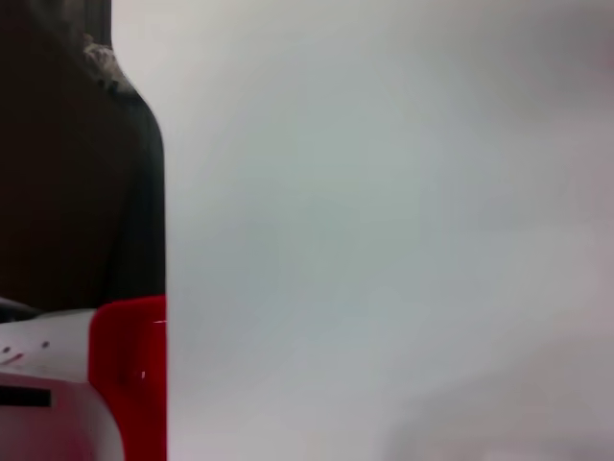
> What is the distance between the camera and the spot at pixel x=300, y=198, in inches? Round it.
Looks like 9 in.
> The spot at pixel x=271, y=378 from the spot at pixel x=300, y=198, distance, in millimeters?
About 71 mm.
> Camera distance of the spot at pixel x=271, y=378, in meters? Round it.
About 0.21 m.
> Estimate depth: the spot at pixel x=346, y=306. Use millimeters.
Somewhere near 216 mm.
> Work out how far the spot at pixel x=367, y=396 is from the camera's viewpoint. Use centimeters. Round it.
21 cm or so.
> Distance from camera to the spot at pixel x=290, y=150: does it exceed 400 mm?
no
